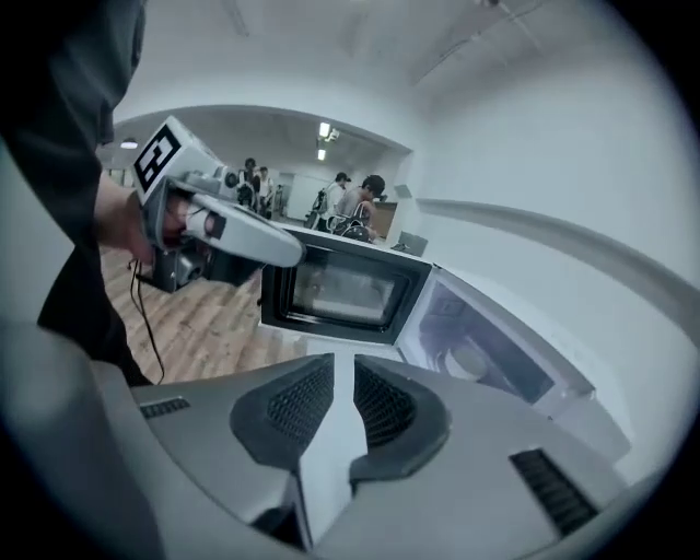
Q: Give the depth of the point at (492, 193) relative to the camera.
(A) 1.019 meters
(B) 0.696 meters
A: A
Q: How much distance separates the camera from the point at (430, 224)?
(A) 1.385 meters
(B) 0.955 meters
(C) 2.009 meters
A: C
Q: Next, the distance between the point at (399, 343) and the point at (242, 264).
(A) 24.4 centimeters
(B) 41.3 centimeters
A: B
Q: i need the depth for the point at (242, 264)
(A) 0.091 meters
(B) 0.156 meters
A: B
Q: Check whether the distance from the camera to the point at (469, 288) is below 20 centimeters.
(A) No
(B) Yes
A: A
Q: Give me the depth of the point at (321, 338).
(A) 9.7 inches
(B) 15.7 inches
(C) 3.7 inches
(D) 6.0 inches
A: B
